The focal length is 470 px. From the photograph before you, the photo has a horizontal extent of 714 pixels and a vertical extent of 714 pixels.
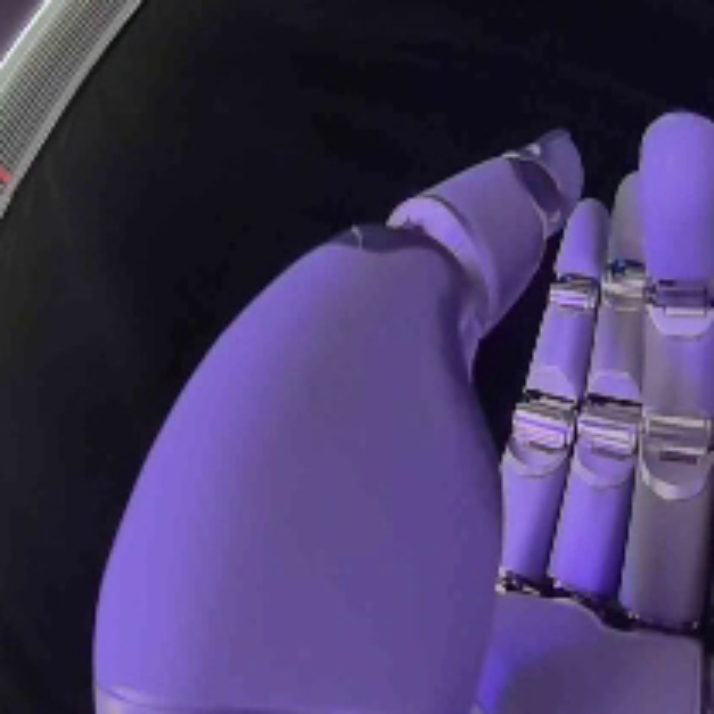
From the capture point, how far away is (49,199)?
999 mm

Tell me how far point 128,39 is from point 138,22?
0.190 ft

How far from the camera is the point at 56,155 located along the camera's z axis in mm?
1053

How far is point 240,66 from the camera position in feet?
2.963

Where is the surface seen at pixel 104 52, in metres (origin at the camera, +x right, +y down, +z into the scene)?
(-0.772, -0.681, 1.147)

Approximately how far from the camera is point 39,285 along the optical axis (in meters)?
0.912

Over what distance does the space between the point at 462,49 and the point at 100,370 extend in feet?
2.604

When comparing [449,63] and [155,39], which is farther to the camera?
[155,39]

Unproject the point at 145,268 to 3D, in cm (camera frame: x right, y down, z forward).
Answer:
(-39.7, -12.5, 81.4)

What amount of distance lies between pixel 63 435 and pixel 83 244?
12.92 inches

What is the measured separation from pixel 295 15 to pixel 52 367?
2.513 ft

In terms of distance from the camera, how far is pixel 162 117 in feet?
3.076

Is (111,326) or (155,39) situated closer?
(111,326)

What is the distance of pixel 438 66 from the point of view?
0.732 m

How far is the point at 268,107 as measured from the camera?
832 millimetres

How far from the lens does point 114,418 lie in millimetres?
743

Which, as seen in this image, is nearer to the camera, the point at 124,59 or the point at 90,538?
the point at 90,538

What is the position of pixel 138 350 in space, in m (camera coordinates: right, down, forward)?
(-0.381, -0.005, 0.765)

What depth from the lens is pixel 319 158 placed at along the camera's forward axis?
2.468 ft

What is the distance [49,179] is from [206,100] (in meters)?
0.495

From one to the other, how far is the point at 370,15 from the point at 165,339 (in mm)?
627
